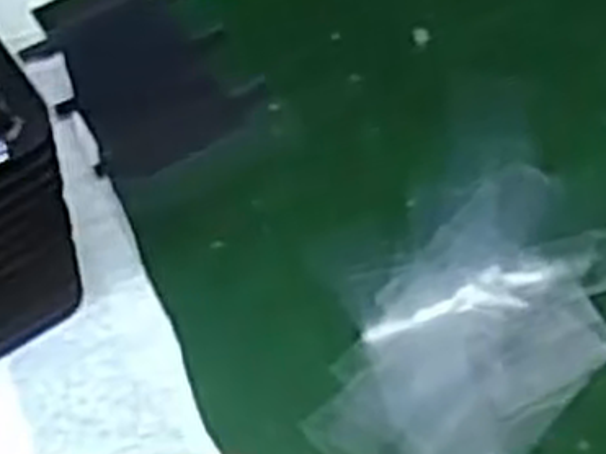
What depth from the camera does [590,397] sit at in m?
0.308

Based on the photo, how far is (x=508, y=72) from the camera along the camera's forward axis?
35.0 cm

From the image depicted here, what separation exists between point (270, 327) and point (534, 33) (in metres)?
0.112

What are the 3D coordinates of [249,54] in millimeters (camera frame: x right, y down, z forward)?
(-15, -46, 348)

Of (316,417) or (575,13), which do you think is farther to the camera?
(575,13)

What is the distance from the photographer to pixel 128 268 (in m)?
0.315

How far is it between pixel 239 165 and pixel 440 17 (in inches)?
2.78

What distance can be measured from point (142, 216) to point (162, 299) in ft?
0.076

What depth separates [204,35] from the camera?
350 mm

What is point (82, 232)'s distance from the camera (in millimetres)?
316

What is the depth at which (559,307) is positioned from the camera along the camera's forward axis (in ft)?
1.039

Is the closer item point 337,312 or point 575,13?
point 337,312

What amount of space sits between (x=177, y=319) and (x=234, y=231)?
0.028m

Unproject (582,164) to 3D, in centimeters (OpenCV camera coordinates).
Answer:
(7.0, -1.6, 33.7)

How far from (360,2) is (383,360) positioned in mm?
105

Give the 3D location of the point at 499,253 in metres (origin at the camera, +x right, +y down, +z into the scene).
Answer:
(0.047, 0.006, 0.323)

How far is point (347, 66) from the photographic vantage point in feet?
1.140

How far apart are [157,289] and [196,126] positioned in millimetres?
48

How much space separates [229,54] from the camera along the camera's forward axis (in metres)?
0.347

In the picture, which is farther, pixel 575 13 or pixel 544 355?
pixel 575 13

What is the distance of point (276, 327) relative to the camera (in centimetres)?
31.2
